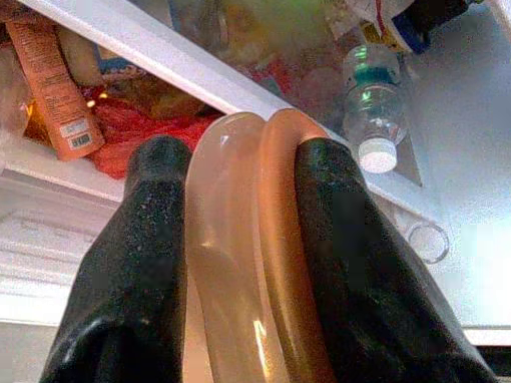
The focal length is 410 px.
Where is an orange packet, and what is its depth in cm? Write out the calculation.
Pixel: (53, 90)
Endpoints: (33, 95), (70, 78)
Size in pixels = √((70 - 33)² + (95 - 78)²) = 41 px
Real size ≈ 3.6 cm
Depth = focal length · real size / size in pixels = 410 · 3.6 / 41 = 36.0 cm
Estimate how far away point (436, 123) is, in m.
0.51
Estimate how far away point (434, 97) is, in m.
0.52
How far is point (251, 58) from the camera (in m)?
0.43
